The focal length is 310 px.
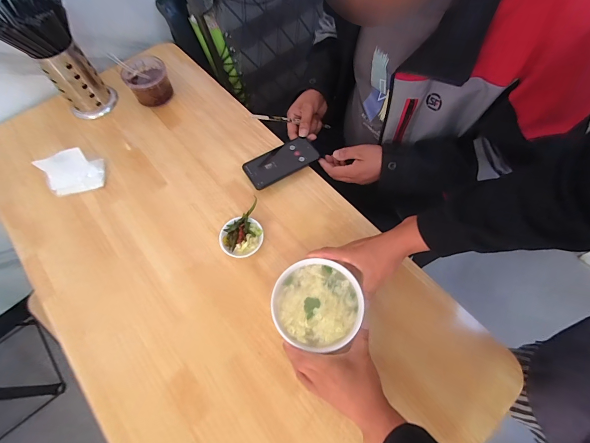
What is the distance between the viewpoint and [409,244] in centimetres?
47.6

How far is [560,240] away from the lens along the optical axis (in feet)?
1.214

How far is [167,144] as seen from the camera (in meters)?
0.759

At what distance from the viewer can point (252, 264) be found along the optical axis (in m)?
0.609

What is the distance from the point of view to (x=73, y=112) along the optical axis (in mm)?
800

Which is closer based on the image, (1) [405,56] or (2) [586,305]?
(1) [405,56]

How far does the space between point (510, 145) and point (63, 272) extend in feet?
2.929

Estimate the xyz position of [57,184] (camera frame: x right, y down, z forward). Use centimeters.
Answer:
(-52.5, -8.2, 67.7)

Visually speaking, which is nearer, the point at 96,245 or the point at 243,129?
the point at 96,245

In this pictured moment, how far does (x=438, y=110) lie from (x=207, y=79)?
2.014ft

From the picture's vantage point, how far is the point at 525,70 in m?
0.459

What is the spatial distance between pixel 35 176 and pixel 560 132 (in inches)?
41.74

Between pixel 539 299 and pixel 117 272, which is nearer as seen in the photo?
pixel 117 272

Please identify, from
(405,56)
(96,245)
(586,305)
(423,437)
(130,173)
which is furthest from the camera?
(586,305)

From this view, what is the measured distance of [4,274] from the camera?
115.3 centimetres

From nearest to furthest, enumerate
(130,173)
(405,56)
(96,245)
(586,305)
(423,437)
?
(423,437) → (405,56) → (96,245) → (130,173) → (586,305)

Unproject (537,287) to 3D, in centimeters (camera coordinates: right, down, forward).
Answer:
(91.2, 24.6, 115.0)

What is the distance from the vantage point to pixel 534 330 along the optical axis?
1120 mm

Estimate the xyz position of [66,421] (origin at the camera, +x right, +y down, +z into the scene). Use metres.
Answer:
(-0.956, 0.835, 1.282)

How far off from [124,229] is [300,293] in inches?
16.14

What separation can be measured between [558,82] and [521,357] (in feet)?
1.761

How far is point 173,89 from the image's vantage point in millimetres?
843

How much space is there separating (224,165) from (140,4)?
0.595 metres
